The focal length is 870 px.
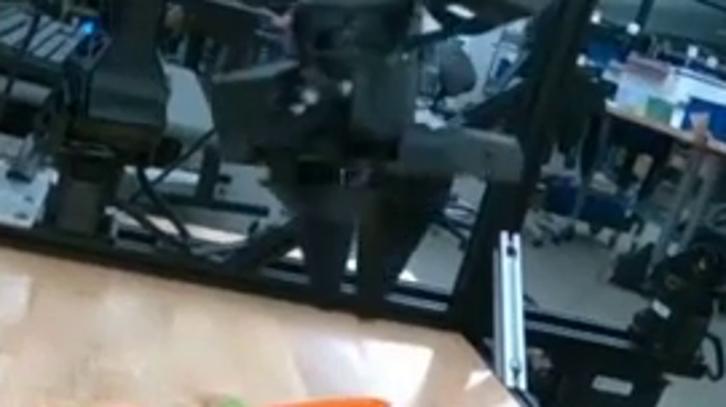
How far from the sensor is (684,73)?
5.145 metres

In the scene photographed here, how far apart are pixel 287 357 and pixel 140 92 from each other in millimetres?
240

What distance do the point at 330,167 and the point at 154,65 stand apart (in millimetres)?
312

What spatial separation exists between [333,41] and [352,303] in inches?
14.97

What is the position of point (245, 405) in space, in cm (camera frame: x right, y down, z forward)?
(-7.4, 12.8, 54.1)

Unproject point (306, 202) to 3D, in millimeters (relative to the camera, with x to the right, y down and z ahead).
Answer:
(-29, 0, 459)

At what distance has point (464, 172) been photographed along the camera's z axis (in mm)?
405

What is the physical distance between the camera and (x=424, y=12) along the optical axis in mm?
418

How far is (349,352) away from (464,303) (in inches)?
6.59

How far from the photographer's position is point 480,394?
2.181 ft

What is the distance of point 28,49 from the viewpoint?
107.3 centimetres

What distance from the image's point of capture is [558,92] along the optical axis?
0.771 meters

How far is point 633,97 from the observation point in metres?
5.222

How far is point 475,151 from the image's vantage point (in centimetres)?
40.3

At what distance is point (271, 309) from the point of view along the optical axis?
2.379 ft

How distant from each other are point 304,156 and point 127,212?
36.5 centimetres

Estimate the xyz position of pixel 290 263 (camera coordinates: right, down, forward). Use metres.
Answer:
(-0.065, 0.056, 0.783)

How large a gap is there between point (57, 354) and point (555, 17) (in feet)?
1.587
